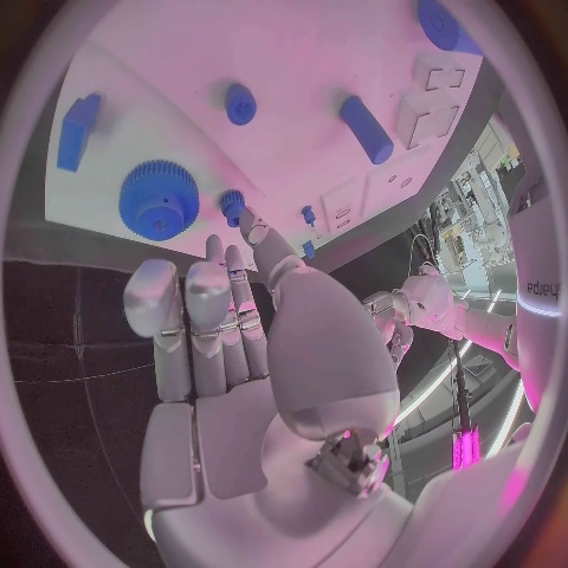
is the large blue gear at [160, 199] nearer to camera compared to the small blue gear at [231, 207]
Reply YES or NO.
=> YES
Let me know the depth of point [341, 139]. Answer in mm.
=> The depth is 99 millimetres.
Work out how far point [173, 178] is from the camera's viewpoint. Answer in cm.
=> 7.9 centimetres from the camera.
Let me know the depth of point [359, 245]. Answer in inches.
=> Close to 18.7 inches.
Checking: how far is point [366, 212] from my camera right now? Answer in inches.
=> 9.8 inches.
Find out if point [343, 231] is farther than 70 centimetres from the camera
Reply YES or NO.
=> NO
